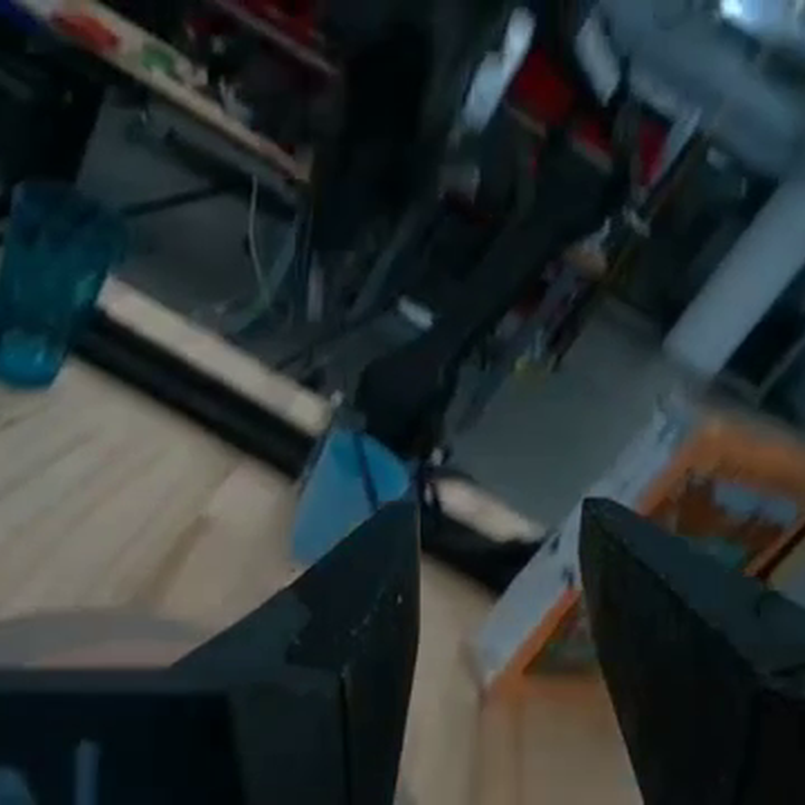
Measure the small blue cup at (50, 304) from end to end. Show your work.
Real size ≈ 17.1 cm
Edges: (31, 387), (76, 193)
Size in the image = √((76 - 31)² + (387 - 193)²) = 199 px
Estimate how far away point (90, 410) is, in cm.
64.2
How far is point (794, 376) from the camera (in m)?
5.532
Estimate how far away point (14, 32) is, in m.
2.592
